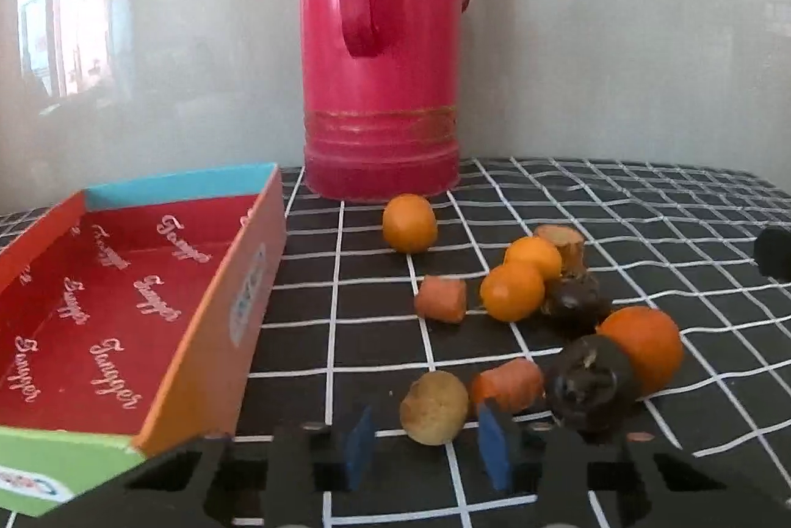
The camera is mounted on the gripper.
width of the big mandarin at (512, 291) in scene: 33 mm.
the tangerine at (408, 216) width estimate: 34 mm.
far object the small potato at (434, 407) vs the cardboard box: The cardboard box.
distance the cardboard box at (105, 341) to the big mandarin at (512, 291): 222 mm.
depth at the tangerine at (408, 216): 276 mm.
